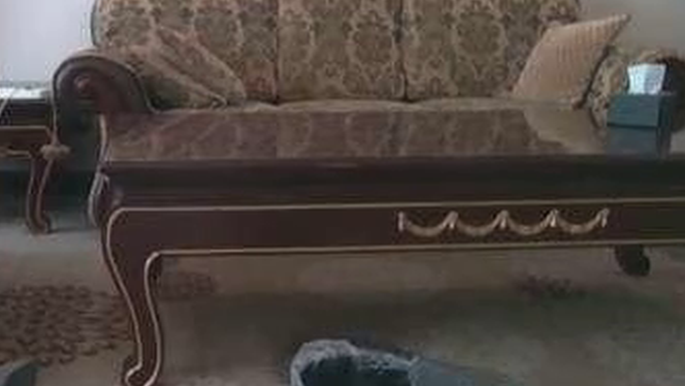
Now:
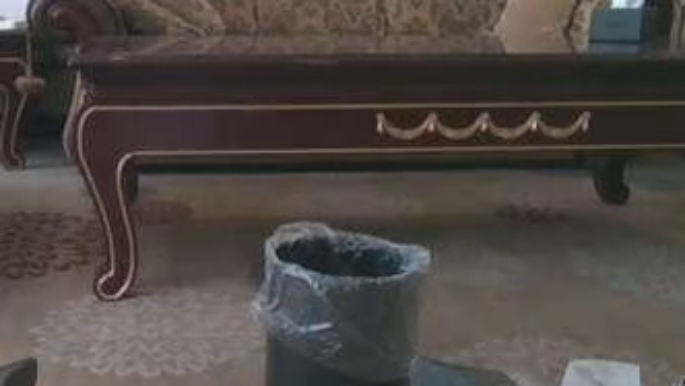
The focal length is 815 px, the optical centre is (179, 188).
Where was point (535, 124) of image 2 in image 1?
[554, 221]
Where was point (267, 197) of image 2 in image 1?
[289, 267]
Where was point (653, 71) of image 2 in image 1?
[670, 169]
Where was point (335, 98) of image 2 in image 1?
[357, 198]
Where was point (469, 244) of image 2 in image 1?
[490, 325]
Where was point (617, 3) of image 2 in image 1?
[635, 88]
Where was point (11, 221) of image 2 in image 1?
[38, 297]
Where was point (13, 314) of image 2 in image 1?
out of view
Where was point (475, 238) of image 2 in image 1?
[496, 318]
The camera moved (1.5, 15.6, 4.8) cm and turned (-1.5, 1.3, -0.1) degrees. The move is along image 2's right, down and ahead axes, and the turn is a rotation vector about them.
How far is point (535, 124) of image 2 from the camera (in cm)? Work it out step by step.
Match in image 1: (554, 221)
Lens distortion: small
With the camera's turn undone = (554, 221) rotated by (1.5, -1.3, 0.1) degrees = (532, 200)
Shift in y = 200 - 124 = 76 px
Pixels from centre = 200 - 188 = 12 px
Depth = (focal length * move down - pixels from centre * move ahead) / shift = (815 * 15.6 - 12 * 4.8) / 76 = (12714 - 57.6) / 76 = 12656.4 / 76 = 166.5 cm
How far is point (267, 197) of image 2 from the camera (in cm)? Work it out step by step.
Match in image 1: (289, 267)
Lens distortion: small
With the camera's turn undone = (289, 267) rotated by (1.5, -1.3, 0.1) degrees = (270, 245)
Shift in y = 245 - 197 = 48 px
Pixels from centre = 245 - 188 = 57 px
Depth = (focal length * move down - pixels from centre * move ahead) / shift = (815 * 15.6 - 57 * 4.8) / 48 = (12714 - 273.6) / 48 = 12440.4 / 48 = 259.2 cm
